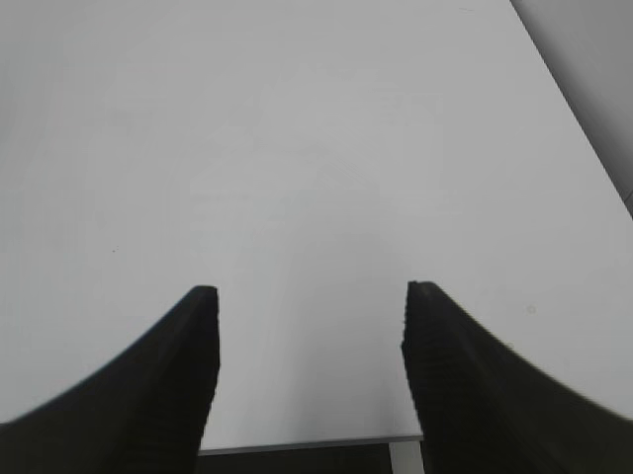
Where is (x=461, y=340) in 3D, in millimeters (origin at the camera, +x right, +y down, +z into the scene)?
(26, 22, 89)

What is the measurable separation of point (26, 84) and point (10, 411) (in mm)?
371

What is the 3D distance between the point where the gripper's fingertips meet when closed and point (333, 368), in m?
0.255

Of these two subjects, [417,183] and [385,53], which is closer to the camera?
[417,183]

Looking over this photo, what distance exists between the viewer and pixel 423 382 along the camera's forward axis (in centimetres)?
10.6

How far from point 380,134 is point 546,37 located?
0.956 feet

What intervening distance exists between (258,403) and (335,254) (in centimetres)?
13.8

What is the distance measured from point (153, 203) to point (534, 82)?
1.453 ft

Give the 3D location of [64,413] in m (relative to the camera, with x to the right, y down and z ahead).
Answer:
(-0.036, 0.028, 0.069)

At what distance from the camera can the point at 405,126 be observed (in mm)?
517

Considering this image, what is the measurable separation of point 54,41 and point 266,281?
43.2 cm

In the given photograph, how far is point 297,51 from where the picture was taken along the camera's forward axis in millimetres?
594

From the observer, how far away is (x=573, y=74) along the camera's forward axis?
0.578 meters

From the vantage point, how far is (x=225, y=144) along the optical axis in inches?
19.60

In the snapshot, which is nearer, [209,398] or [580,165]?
[209,398]

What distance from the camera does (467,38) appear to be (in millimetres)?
617

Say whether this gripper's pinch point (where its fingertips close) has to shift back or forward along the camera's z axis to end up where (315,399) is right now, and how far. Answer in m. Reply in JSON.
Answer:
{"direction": "forward", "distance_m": 0.226}

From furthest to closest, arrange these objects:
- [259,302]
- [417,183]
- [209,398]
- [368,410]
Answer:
[417,183]
[259,302]
[368,410]
[209,398]

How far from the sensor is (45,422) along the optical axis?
67 mm

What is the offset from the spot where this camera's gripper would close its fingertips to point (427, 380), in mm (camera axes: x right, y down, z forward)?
(24, 9, -18)

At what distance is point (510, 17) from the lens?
648 millimetres

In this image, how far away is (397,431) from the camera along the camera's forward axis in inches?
13.21

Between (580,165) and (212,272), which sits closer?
(212,272)

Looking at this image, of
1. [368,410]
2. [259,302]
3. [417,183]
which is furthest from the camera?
[417,183]

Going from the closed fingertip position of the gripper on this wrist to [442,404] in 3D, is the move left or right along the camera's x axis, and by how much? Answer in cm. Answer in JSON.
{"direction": "right", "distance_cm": 2.5}

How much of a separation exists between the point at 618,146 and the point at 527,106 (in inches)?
3.94

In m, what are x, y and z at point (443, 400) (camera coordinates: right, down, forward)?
(0.024, 0.035, 0.093)
